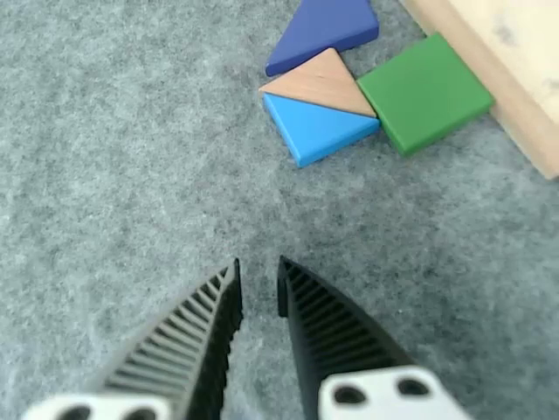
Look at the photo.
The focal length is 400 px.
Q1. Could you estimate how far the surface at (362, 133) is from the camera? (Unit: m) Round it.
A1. ~0.15 meters

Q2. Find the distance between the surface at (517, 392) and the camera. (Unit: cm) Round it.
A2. ~13 centimeters

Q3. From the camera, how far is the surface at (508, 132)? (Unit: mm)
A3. ~143 millimeters

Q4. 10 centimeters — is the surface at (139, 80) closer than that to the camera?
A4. no

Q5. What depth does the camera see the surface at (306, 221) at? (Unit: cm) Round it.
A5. ~15 centimeters

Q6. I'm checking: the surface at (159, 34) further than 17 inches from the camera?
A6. no

